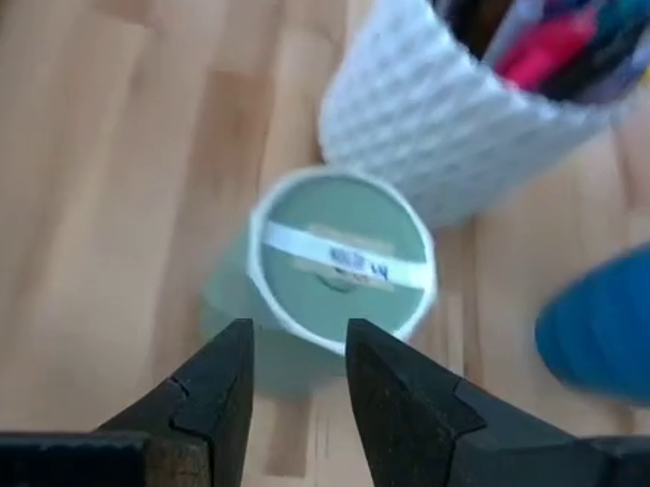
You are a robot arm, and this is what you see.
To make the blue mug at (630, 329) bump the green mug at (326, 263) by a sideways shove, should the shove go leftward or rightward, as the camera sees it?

leftward

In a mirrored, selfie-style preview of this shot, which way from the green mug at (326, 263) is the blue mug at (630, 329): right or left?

left

